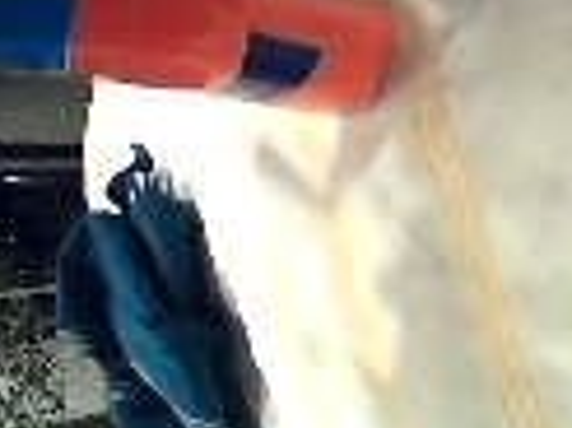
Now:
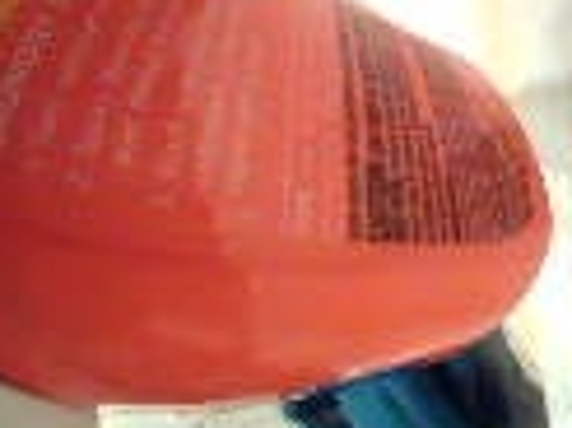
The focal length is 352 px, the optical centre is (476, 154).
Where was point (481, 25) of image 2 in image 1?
hidden
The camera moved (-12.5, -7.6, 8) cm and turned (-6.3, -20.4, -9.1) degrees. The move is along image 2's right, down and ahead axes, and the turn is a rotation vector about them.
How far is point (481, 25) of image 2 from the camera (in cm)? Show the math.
In image 1: hidden, so can't triangulate
Estimated depth ~ 20.1 cm
